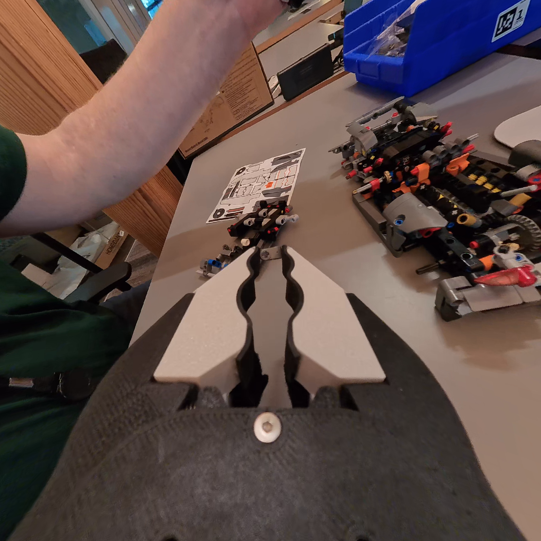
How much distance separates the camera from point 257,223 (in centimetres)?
29.7

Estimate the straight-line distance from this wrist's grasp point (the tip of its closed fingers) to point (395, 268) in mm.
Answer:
119

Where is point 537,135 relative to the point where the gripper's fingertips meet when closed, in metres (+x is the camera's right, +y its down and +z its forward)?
(0.253, -0.113, 0.063)

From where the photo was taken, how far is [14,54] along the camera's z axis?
409mm

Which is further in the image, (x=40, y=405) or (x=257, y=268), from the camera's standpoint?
(x=40, y=405)

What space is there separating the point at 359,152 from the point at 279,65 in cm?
95.4

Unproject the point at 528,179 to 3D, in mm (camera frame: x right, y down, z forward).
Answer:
(181, -64, 160)

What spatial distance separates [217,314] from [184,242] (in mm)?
327

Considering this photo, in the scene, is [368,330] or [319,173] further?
[319,173]

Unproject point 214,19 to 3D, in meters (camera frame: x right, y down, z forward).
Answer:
(-0.051, -0.231, 0.209)

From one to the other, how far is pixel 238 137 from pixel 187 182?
0.183 metres

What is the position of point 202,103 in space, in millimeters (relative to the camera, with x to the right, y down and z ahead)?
(-77, -188, 255)

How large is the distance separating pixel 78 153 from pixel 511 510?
1.371 feet

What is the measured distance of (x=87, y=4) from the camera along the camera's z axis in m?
2.750

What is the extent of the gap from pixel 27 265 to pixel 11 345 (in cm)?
267.0

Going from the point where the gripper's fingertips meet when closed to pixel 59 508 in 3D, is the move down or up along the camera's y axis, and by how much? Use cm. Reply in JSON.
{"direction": "down", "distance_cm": 5.8}

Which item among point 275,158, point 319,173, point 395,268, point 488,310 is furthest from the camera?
point 275,158

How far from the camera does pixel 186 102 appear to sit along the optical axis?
9.64 inches

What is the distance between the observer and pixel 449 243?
16.5 cm

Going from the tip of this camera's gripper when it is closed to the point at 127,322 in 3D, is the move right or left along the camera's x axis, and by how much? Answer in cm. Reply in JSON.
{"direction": "left", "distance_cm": 23.7}

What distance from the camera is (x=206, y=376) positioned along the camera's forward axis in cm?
6.3

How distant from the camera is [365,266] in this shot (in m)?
0.213

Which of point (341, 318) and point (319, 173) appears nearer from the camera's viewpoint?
point (341, 318)

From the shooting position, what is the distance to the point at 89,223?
257.6 cm

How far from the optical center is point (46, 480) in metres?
0.205

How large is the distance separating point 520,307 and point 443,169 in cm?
11.9

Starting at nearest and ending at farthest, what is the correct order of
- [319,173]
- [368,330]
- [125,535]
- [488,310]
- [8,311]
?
[125,535]
[368,330]
[488,310]
[8,311]
[319,173]
